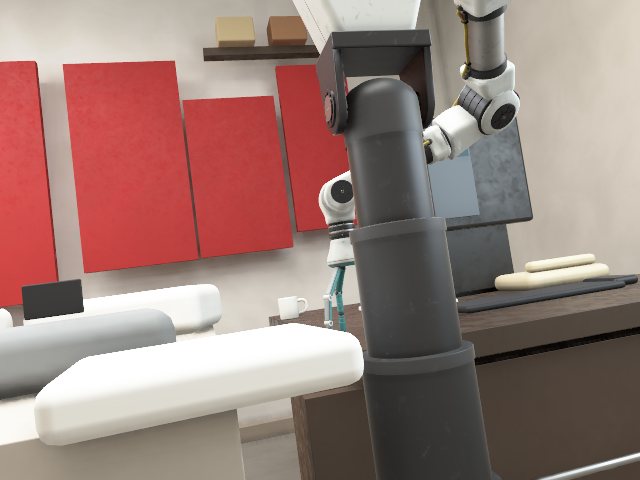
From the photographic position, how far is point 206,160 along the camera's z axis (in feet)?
9.873

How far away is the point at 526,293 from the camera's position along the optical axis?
1323 mm

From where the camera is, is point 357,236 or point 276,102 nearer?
point 357,236

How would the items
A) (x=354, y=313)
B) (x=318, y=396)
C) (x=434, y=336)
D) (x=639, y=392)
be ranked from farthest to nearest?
(x=354, y=313), (x=639, y=392), (x=318, y=396), (x=434, y=336)

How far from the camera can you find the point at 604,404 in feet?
3.296

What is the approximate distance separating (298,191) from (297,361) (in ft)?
8.862

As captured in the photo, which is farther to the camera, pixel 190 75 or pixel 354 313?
pixel 190 75

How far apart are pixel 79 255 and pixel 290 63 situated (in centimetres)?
180.2

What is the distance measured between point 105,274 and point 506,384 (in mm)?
2595

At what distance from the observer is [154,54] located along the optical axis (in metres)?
3.183

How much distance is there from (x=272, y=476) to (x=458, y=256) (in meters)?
1.432

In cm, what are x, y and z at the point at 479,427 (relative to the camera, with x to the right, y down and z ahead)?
(18.5, 21.7, 58.7)

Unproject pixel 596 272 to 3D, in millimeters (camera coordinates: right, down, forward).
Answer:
(871, 102, 1595)

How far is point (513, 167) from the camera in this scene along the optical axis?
1812 mm

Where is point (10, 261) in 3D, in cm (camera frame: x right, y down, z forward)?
(-166.2, 11.5, 272.0)

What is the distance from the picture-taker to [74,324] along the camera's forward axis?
705 mm

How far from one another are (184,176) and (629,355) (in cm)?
248.3

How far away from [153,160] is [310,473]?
6.464 feet

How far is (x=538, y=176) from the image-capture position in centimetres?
277.6

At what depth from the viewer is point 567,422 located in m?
0.982

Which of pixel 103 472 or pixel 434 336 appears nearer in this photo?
pixel 103 472

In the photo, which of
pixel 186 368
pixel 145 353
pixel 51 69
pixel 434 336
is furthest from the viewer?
pixel 51 69

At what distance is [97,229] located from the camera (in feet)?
9.300
